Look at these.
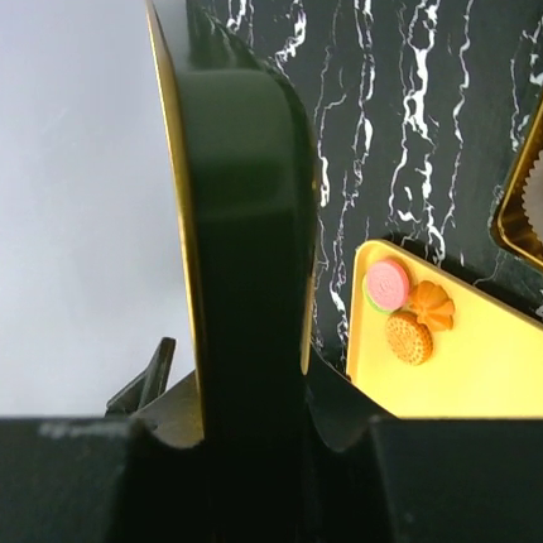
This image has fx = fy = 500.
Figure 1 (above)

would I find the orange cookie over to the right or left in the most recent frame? Right
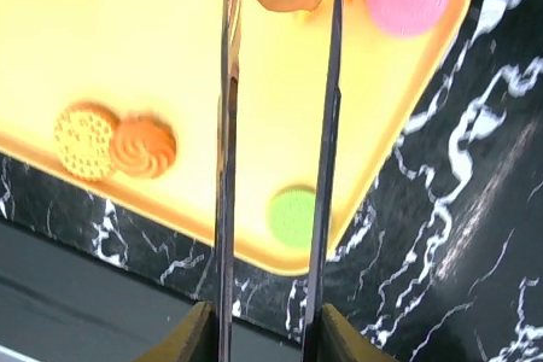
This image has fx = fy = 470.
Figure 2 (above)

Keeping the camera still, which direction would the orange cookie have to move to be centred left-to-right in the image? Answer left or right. Right
